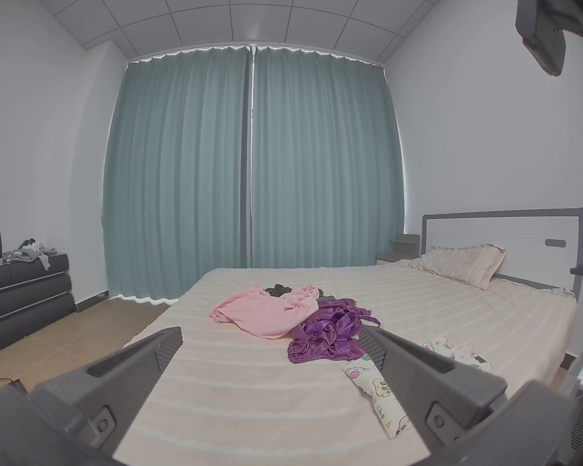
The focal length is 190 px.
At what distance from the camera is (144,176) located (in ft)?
4.906

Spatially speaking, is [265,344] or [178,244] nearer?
[265,344]

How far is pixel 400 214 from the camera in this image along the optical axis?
203.7 centimetres

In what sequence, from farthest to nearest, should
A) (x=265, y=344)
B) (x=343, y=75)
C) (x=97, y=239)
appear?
(x=343, y=75), (x=97, y=239), (x=265, y=344)

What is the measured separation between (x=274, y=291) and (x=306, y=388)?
0.467 meters

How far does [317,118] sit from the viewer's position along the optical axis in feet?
5.927

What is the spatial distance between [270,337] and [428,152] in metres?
2.114

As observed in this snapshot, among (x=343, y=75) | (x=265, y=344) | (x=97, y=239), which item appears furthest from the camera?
(x=343, y=75)

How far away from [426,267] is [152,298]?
247.2cm

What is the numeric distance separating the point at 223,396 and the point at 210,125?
2.016 meters

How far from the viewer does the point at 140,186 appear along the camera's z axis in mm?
1492

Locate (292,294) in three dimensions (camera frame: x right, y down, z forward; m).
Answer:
(0.005, 0.218, 0.651)

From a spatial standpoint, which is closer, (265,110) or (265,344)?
(265,344)

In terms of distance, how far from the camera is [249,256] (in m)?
1.693

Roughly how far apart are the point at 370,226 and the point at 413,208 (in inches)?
20.68

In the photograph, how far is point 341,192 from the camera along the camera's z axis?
1872mm

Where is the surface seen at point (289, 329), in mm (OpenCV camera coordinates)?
(-1, 281, 516)

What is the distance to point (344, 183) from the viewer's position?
1.869 m

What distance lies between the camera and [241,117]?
1.645 metres

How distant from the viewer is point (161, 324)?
517 millimetres

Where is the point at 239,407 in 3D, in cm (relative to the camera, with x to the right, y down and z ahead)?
(-8.6, 32.5, 26.3)

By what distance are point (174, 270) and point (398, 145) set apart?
2.792m

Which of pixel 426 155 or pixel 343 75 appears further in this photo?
pixel 343 75
